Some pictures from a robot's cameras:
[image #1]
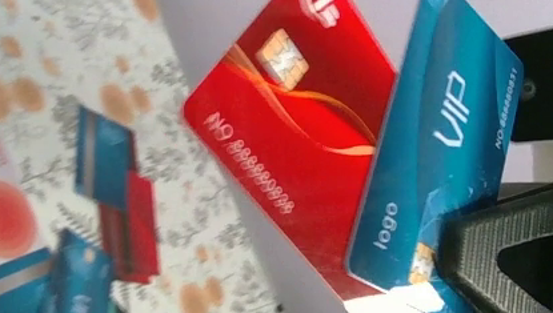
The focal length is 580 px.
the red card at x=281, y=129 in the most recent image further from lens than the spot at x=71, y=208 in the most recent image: No
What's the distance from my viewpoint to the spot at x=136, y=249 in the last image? 46.6 centimetres
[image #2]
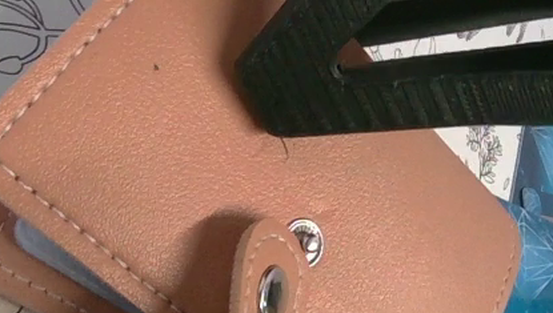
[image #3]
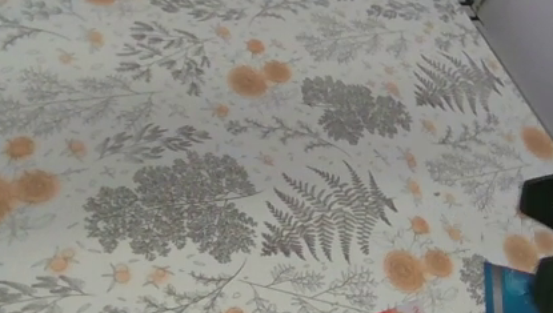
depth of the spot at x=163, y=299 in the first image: 47.5 centimetres
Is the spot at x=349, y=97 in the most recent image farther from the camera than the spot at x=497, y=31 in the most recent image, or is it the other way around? The spot at x=497, y=31 in the most recent image
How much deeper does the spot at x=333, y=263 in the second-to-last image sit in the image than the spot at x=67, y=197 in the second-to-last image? 2.4 centimetres
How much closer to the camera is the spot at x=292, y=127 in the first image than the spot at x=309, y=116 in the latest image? 47.3 centimetres
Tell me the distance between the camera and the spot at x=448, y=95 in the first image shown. 15.6 centimetres
